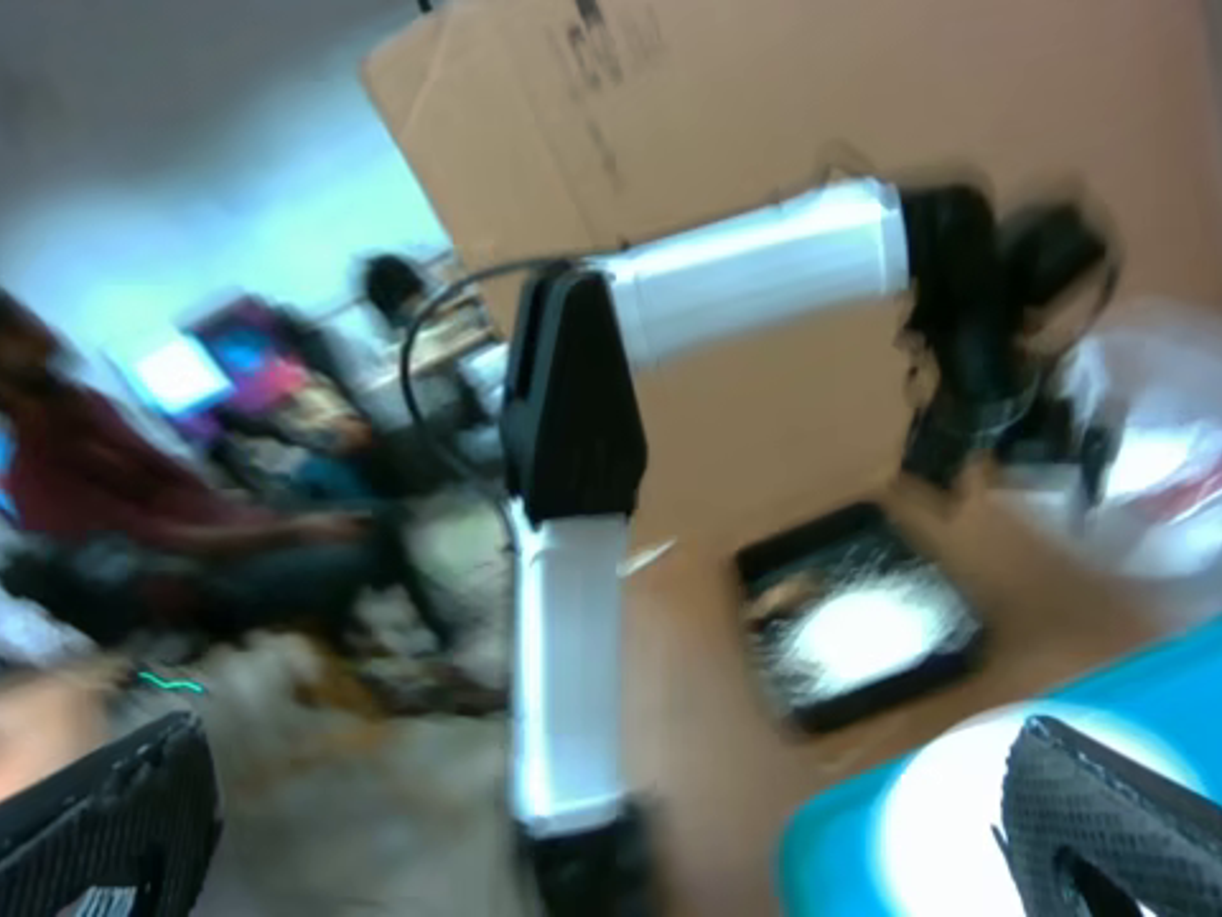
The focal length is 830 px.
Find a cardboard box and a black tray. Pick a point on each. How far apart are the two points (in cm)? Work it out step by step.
Cardboard box: at (602, 123), depth ≈ 84.0 cm
Black tray: at (856, 615), depth ≈ 79.8 cm
Gap across the image ≈ 55.1 cm
Depth gap = 84.0 − 79.8 = 4.2 cm
Distance = √(gap across the image² + depth gap²) = √(55.1² + 4.2²) = 55.3 cm
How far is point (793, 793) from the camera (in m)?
0.651
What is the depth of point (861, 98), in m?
0.833
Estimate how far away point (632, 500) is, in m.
0.455
